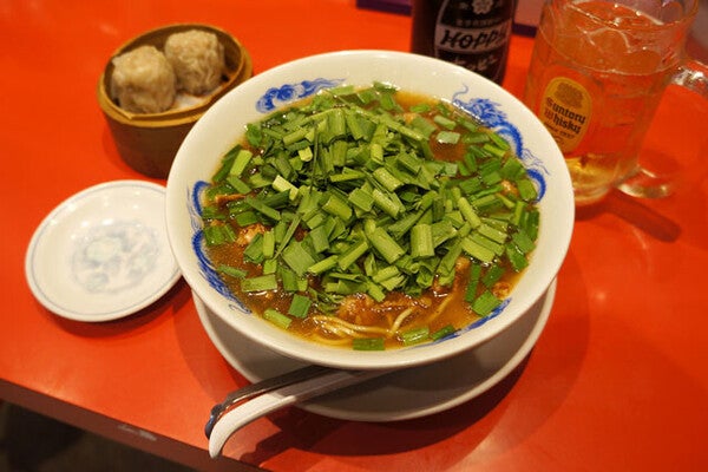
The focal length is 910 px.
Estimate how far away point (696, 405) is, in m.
0.468
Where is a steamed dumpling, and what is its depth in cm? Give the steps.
Pixel: (143, 80)
Opposite edges: (124, 53), (164, 110)
Size in the image = sqrt((164 - 124)^2 + (110 - 53)^2) = 70 px
Real size: about 4.2 cm
Depth = focal length * real size / size in the image = 910 * 4.2 / 70 = 54.6 cm
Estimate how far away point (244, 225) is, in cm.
47.1
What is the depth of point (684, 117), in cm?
59.6
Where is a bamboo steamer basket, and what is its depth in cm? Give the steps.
Pixel: (170, 124)
Opposite edges: (120, 157), (229, 34)
Size in the image = sqrt((229 - 120)^2 + (157 - 34)^2) = 164 px
Real size: about 10.0 cm
Depth = focal length * real size / size in the image = 910 * 10.0 / 164 = 55.5 cm
